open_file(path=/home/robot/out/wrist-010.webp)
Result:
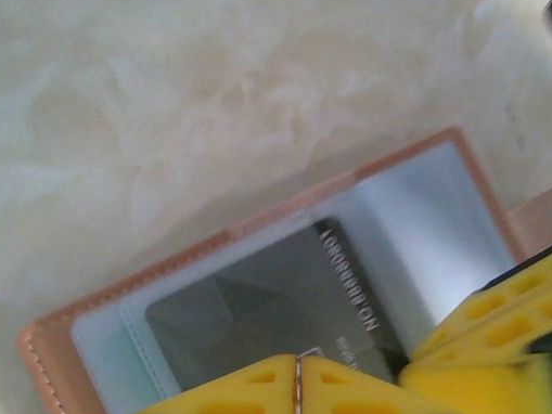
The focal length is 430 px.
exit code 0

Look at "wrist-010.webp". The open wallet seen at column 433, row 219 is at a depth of 15 centimetres.
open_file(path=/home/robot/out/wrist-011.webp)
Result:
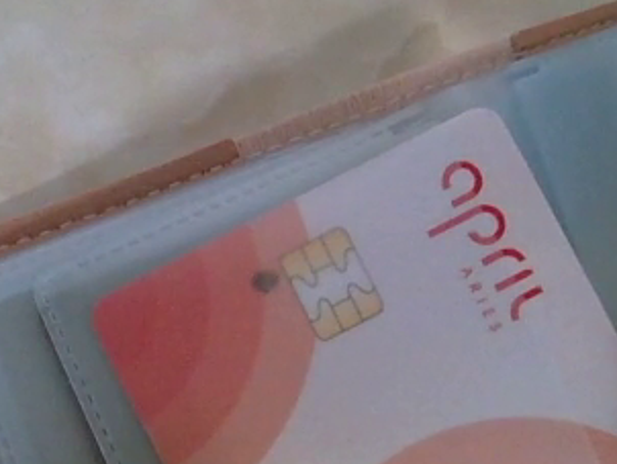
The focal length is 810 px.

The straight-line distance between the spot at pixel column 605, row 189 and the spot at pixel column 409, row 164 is 3 centimetres.
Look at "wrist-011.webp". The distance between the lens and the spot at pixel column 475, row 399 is 9 centimetres.
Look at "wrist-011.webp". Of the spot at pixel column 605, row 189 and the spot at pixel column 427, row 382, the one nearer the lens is the spot at pixel column 427, row 382.
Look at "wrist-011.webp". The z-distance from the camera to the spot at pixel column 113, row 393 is 9 centimetres.
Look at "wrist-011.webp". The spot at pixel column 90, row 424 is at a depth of 9 centimetres.
